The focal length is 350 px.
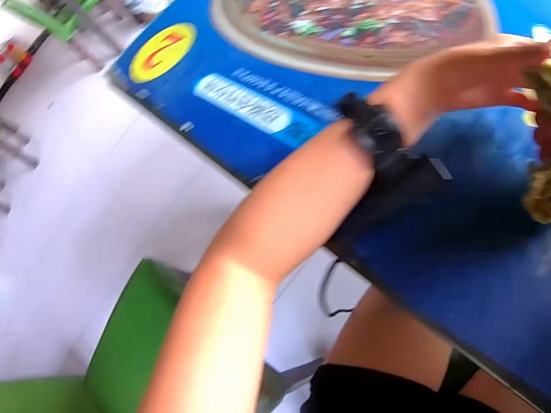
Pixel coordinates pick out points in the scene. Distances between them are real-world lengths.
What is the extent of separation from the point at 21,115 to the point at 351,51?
9.555 ft

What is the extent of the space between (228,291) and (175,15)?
521 millimetres

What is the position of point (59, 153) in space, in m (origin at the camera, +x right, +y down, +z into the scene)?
(-1.325, -0.329, 1.824)

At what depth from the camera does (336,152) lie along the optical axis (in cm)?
25.5

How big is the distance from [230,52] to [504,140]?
356 mm

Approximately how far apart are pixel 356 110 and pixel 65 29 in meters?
2.209

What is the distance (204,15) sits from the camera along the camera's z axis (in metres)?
0.501

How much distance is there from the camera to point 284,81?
386mm

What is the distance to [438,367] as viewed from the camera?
44.8 cm

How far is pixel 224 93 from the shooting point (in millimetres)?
413

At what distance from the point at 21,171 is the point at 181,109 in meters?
2.348

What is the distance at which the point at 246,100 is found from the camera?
397 millimetres

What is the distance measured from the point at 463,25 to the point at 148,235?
1513 mm

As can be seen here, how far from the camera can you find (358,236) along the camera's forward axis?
288 millimetres

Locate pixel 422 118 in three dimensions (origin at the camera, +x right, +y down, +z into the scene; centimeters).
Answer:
(12.0, -7.3, 26.1)

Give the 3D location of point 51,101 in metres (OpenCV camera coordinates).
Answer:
(-1.623, -0.767, 2.062)

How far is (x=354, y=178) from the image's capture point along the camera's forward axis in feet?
0.840

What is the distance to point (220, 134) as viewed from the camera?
0.397m
